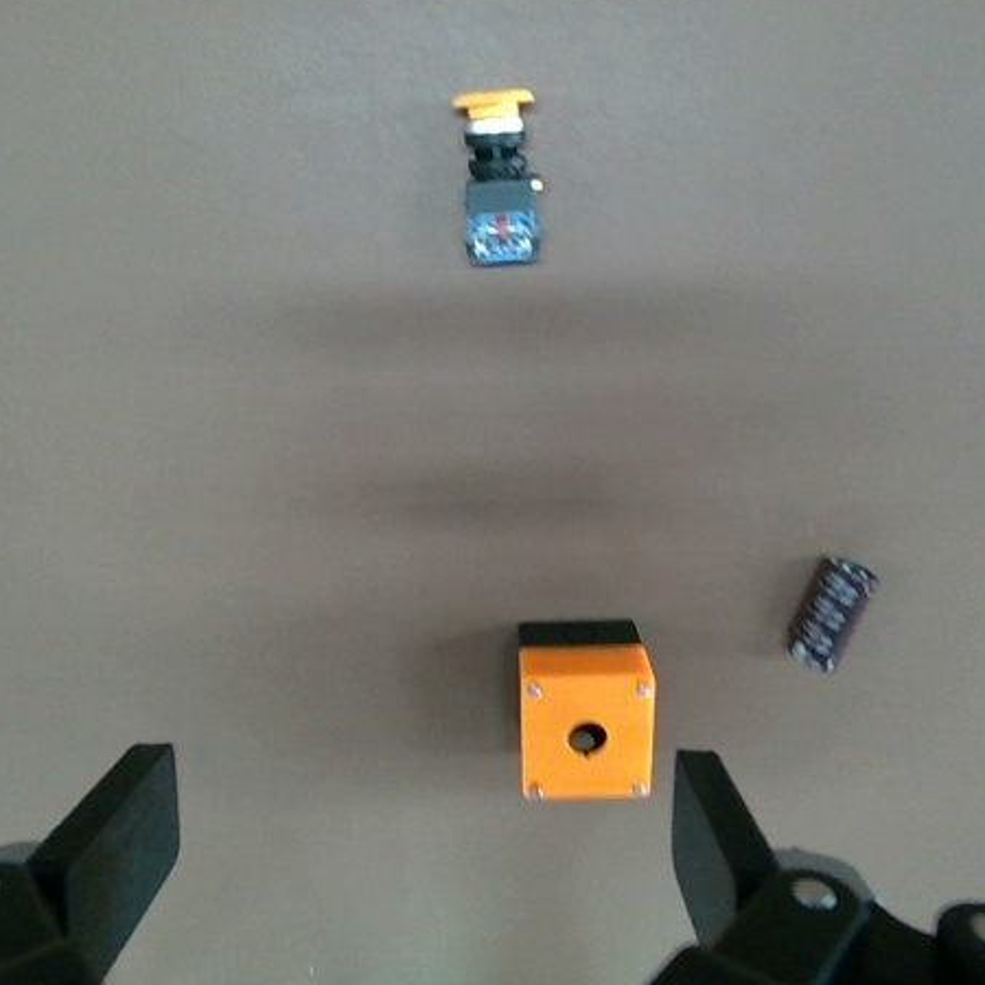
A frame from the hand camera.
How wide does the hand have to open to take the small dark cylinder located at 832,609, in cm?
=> 3.2 cm
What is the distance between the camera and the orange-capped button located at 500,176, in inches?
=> 15.9 in
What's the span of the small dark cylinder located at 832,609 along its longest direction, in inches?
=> 2.6 in
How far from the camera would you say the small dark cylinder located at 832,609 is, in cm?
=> 48.0 cm
